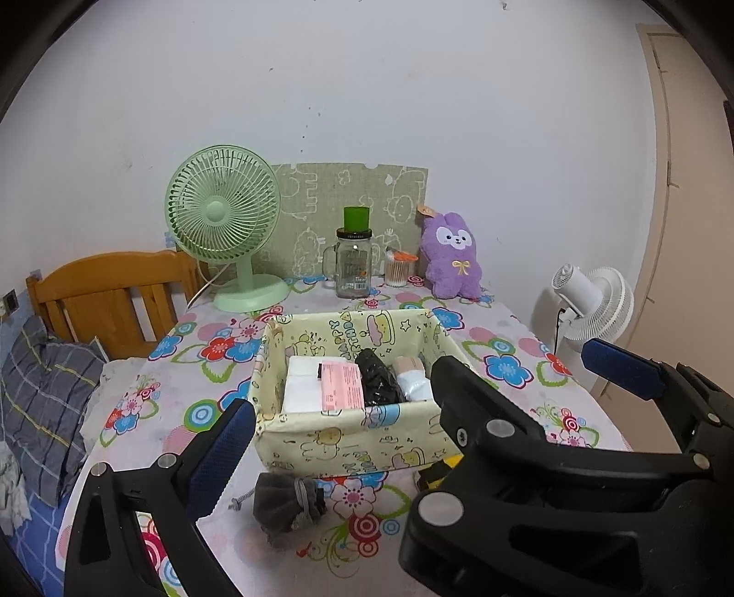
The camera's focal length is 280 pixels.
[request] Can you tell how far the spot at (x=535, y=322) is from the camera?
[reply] 34.9 inches
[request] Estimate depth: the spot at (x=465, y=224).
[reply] 25.7 inches
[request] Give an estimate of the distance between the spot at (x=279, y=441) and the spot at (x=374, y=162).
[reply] 24.4 inches
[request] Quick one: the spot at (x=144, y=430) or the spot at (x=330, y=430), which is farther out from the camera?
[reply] the spot at (x=144, y=430)
